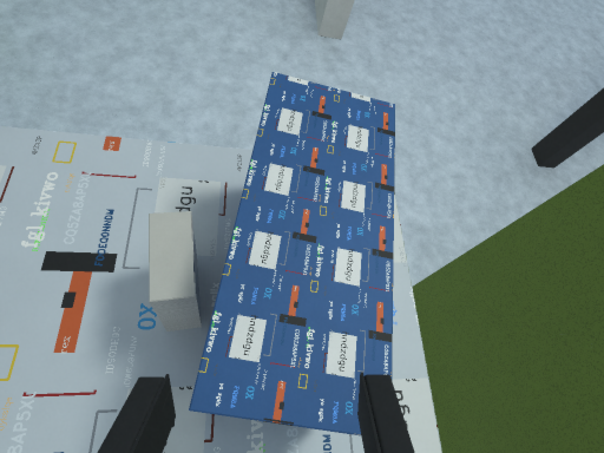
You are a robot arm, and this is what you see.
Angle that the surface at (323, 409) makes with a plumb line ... 90 degrees
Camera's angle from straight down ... 29 degrees
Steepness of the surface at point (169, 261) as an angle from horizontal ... 0 degrees
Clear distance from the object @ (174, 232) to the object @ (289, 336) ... 19mm
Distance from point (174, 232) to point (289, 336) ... 138mm
